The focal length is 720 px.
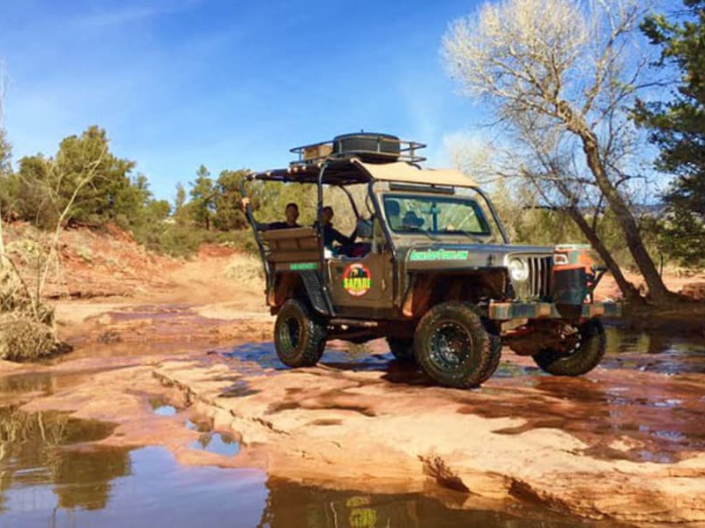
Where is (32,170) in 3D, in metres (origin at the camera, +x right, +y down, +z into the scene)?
(-13.48, -3.96, 31.00)

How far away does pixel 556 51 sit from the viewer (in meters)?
18.3

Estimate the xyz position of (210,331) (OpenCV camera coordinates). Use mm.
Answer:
(-2937, 1396, 15007)

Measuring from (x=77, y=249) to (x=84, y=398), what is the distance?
69.8 ft

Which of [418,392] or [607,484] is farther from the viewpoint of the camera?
[418,392]

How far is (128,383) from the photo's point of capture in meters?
8.70

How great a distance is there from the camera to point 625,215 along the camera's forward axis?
1788 centimetres

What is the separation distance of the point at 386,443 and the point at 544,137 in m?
15.1

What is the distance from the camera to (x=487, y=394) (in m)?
6.38

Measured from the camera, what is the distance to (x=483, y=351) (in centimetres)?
635

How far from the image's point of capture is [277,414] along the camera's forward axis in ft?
19.4

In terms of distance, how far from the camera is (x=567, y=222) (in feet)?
66.3

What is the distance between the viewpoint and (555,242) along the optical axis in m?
20.9

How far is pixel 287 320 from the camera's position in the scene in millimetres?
9148

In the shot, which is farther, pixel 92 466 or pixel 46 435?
pixel 46 435

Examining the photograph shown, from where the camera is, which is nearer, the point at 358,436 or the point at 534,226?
the point at 358,436

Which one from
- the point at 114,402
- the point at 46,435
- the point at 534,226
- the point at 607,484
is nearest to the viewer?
the point at 607,484

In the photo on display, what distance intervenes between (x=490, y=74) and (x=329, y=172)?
11346 millimetres

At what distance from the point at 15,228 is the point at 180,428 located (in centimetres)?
2081

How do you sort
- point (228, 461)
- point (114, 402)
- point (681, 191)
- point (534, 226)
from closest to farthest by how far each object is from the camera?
1. point (228, 461)
2. point (114, 402)
3. point (681, 191)
4. point (534, 226)

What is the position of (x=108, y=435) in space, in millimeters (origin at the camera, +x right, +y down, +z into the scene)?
(-2017, 1423, 6064)

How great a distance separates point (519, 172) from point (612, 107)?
113 inches

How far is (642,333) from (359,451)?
11.9 m
